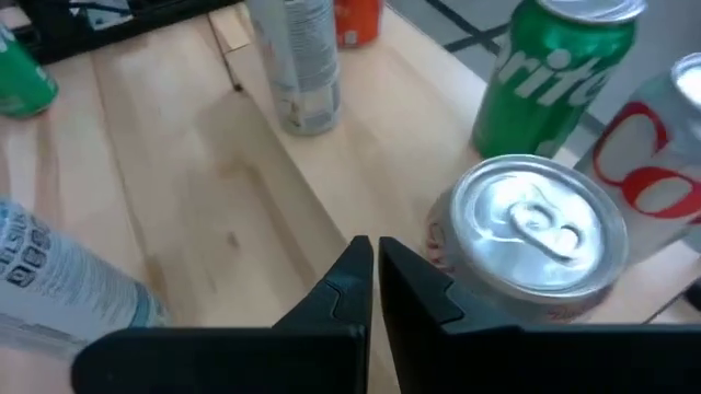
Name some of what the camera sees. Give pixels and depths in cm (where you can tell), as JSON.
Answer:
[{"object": "silver-topped can", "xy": [526, 236]}, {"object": "green can", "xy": [553, 66], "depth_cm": 19.4}]

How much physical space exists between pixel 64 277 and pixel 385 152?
22.1 cm

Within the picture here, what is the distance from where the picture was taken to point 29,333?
0.547 ft

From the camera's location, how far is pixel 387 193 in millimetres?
272

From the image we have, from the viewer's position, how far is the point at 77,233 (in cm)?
31.7

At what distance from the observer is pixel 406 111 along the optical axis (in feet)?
1.046

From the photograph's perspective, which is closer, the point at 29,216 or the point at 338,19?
the point at 29,216

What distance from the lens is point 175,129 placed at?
385mm

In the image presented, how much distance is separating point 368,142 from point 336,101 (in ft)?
0.142

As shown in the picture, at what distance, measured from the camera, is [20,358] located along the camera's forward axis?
260 millimetres

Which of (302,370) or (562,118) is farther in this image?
(562,118)

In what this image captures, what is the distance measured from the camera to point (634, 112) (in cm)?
16.3

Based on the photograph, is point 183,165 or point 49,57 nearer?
point 183,165

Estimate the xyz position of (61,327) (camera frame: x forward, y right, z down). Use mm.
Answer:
(178, -145, 68)

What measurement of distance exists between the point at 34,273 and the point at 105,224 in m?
0.185

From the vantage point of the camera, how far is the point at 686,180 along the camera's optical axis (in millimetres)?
150

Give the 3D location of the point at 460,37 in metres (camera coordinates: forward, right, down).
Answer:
(1.831, 0.575, -0.809)

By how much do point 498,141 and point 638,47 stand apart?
2.072m
